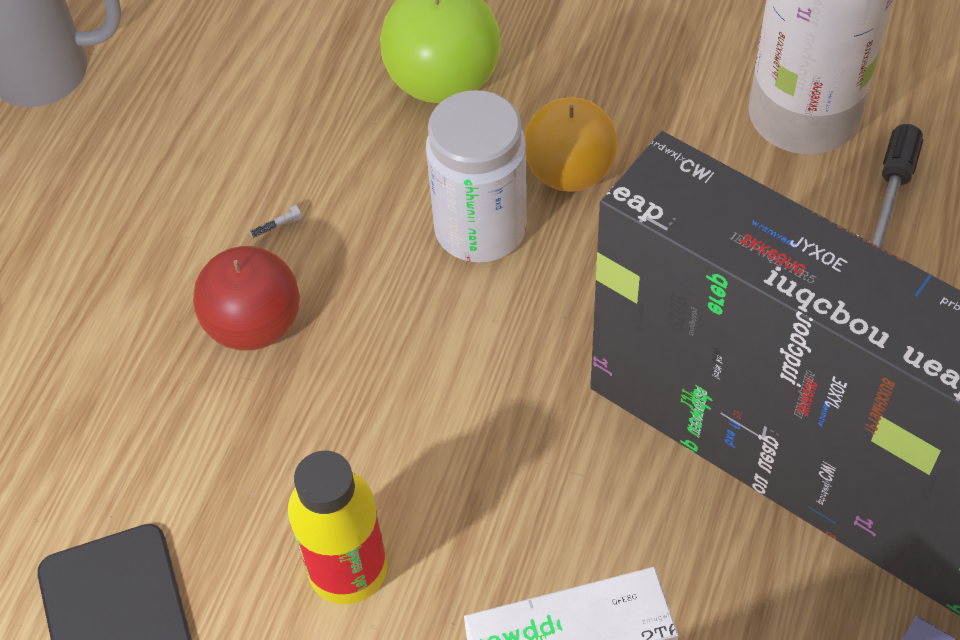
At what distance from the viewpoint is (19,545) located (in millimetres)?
902

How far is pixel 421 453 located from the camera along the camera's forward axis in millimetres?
925

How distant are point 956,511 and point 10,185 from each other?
2.117 feet

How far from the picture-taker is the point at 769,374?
0.80 meters

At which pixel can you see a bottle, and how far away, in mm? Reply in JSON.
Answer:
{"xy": [337, 529], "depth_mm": 802}

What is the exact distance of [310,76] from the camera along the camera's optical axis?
1087 mm

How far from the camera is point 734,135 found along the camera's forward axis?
3.431 feet

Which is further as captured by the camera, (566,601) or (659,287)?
(659,287)

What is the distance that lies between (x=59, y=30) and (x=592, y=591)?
0.57 metres

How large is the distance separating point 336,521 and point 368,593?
0.09 metres

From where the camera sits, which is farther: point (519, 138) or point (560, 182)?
point (560, 182)

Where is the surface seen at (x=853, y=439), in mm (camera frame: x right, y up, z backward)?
(192, -61, -794)

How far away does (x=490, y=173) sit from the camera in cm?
92.1

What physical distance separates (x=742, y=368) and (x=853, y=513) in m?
0.11

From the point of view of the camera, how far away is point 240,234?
1.02 m

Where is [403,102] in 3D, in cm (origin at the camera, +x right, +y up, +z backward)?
(-5.3, 15.1, -107.1)

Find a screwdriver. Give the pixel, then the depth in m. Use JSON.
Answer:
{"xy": [897, 171], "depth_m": 1.003}

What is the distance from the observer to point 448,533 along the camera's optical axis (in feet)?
2.94
